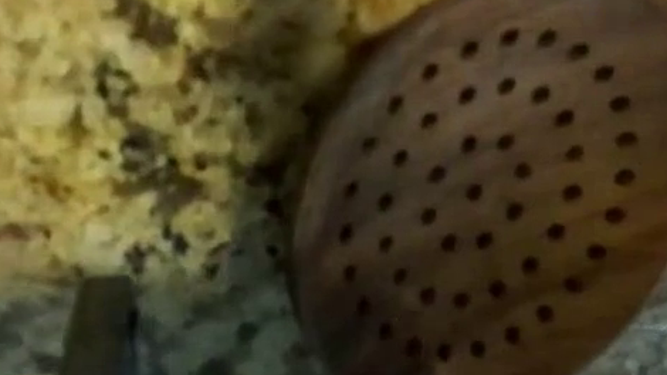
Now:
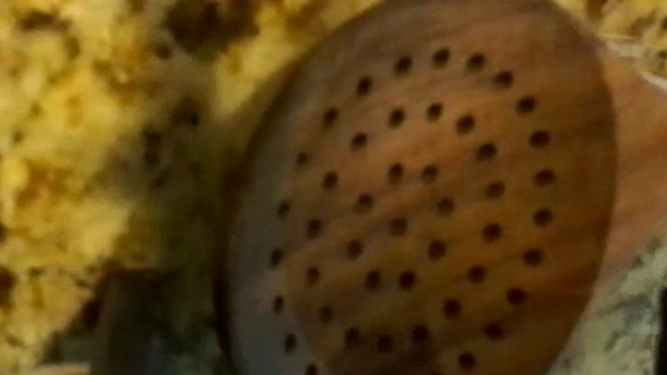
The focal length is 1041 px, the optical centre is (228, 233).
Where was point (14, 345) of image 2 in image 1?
out of view
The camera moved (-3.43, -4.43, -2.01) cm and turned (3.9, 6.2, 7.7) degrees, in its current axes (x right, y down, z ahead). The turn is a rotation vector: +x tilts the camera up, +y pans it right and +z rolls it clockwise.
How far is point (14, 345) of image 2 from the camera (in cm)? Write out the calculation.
In image 1: out of view, so can't triangulate
Depth by eye ≈ 15.7 cm
